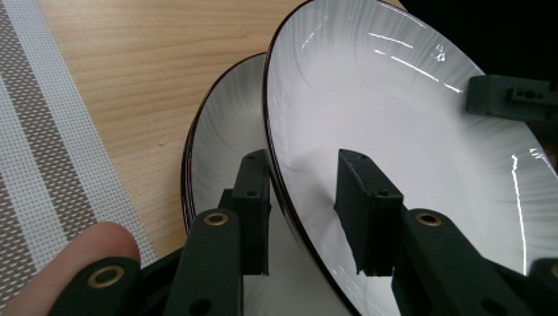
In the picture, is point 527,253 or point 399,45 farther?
point 399,45

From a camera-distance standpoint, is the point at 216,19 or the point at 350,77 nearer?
the point at 350,77

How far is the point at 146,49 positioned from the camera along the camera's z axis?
0.174 metres

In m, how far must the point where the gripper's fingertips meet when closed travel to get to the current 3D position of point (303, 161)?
0.006

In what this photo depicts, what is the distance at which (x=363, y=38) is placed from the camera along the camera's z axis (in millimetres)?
173

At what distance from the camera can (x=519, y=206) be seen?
0.535 ft

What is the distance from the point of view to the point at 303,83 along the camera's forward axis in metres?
0.139

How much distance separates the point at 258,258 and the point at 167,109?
4.55 inches

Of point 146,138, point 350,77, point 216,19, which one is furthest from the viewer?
point 216,19

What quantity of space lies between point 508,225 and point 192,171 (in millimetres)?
173

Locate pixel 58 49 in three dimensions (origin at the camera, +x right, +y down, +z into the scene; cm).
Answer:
(-11.5, -5.7, 14.7)

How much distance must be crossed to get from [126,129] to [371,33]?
15.1 cm

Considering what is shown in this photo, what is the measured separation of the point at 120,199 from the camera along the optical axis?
0.416ft

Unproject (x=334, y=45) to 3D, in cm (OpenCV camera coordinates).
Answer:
(3.2, -6.5, 16.3)

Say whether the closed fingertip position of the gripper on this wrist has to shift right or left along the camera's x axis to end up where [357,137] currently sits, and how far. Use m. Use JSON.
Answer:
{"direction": "right", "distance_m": 0.031}

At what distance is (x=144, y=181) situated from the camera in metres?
0.136

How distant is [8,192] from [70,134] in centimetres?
3.3

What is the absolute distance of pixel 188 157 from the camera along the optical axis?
9.7 cm

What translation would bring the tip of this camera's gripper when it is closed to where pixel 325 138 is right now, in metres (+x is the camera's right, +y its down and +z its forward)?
(0.012, -0.016, 0.020)

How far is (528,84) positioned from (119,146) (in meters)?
0.230

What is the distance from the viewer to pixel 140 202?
0.131 metres

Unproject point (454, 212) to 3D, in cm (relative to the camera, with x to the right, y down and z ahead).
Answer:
(9.7, 3.0, 15.6)

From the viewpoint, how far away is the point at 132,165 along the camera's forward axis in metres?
0.137

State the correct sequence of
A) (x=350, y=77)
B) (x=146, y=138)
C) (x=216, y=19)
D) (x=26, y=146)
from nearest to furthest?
(x=26, y=146) → (x=146, y=138) → (x=350, y=77) → (x=216, y=19)

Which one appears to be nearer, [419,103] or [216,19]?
[419,103]

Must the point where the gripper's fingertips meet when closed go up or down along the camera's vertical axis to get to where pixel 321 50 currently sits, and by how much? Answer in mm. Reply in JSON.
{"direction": "up", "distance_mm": 66}

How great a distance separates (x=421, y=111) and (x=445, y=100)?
0.063 ft
